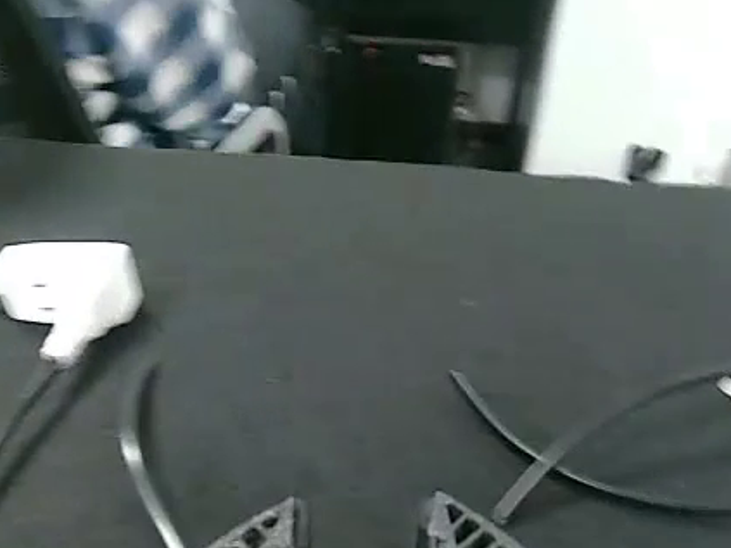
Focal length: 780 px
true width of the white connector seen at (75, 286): 4.7 cm
